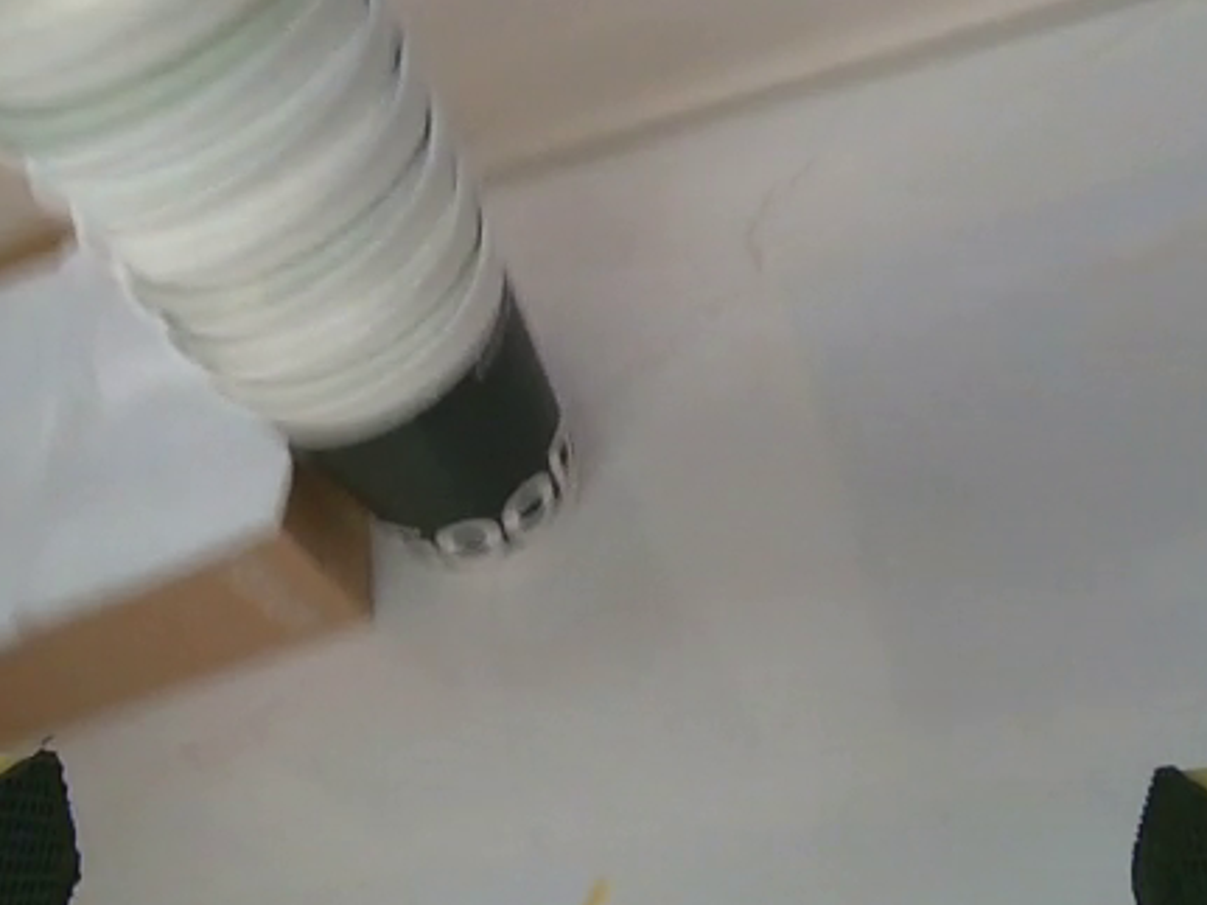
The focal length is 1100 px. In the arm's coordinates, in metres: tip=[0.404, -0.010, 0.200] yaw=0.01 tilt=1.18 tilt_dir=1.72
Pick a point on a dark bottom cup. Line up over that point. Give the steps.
Dark bottom cup: at (460, 444)
Spot straight below the gripper: below the picture
Gap right in the picture: about -0.079 m
Gap up in the picture: about 0.151 m
Picture right, in the arm's axes = (cos(yaw), sin(yaw)) = (cos(0.01), sin(0.01)) = (1.000, 0.010)
Picture up, in the arm's axes = (-sin(yaw), cos(yaw)) = (-0.010, 1.000)
Move = gap right * picture right + gap up * picture up = -0.079 * (1.000, 0.010) + 0.151 * (-0.010, 1.000) = (-0.081, 0.150) m
New position = tip + move = (0.404, -0.010) + (-0.081, 0.150) = (0.323, 0.140) m
Distance to move = sqrt((-0.081)^2 + 0.150^2) = 0.170 m
Lined up to begin with (within 0.02 m)? 0.170 >= 0.02, so no
